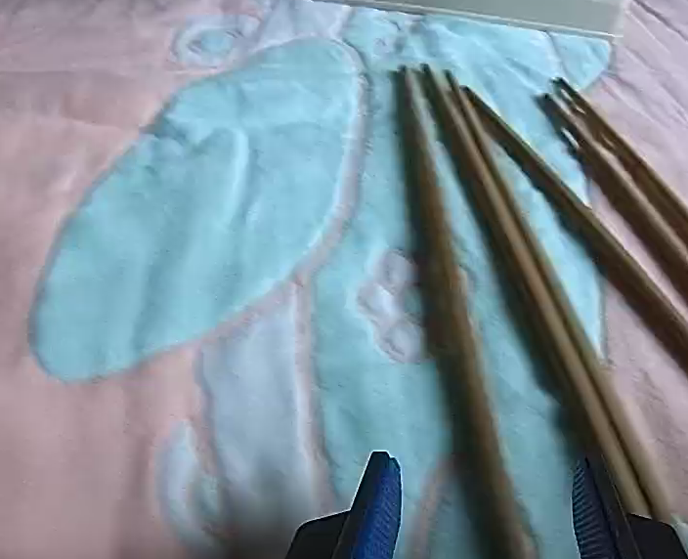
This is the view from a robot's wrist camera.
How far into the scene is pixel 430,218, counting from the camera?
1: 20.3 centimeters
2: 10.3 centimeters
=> 1
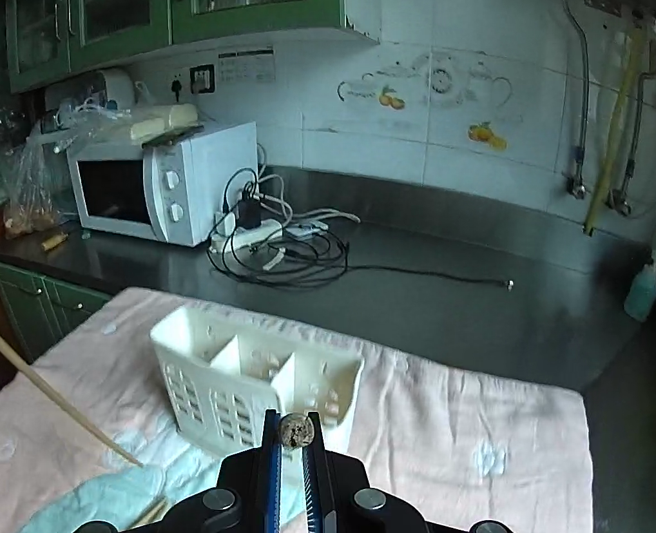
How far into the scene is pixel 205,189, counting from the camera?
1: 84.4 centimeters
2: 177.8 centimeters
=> 1
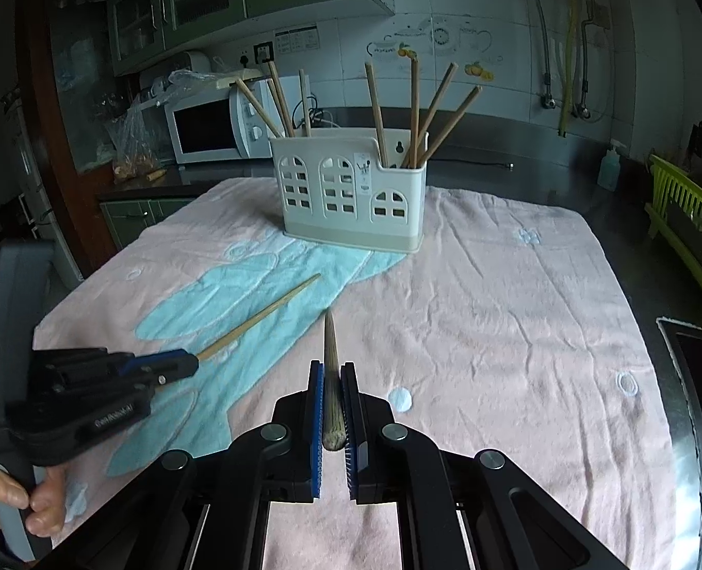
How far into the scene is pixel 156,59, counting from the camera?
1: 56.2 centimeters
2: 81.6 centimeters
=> 2
